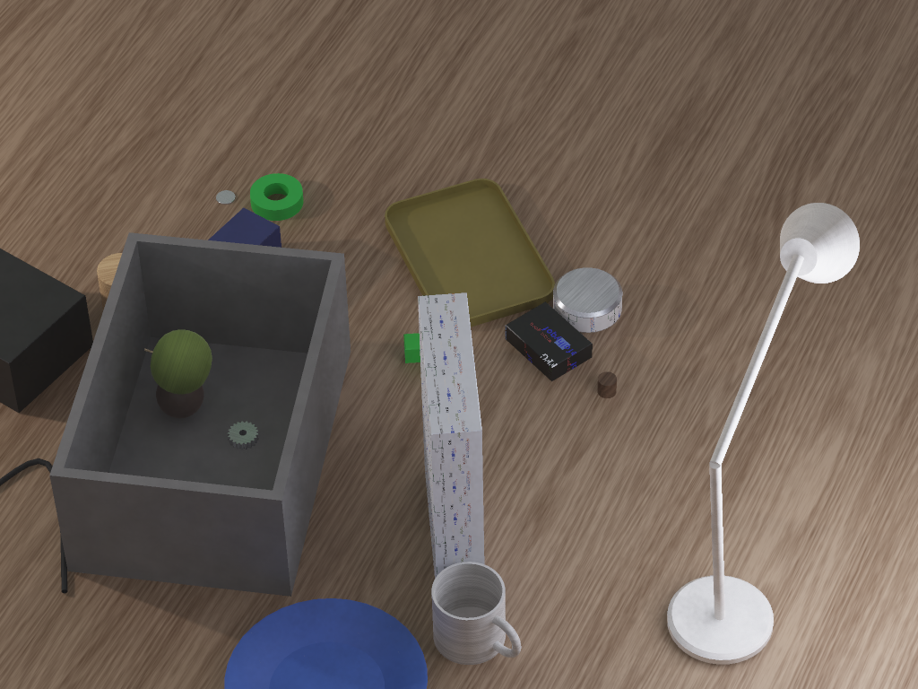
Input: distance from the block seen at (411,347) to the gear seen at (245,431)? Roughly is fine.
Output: around 0.2 metres
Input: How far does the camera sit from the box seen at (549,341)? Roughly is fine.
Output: around 3.4 metres
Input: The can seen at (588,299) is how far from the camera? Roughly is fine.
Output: around 3.5 metres
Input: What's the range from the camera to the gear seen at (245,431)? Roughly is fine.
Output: around 3.4 metres
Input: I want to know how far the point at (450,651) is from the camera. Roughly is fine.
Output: around 3.1 metres
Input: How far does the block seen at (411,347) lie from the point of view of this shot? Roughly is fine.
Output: around 3.4 metres
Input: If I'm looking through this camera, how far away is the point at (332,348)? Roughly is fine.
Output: around 3.3 metres
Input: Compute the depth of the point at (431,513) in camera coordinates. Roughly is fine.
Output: around 3.2 metres
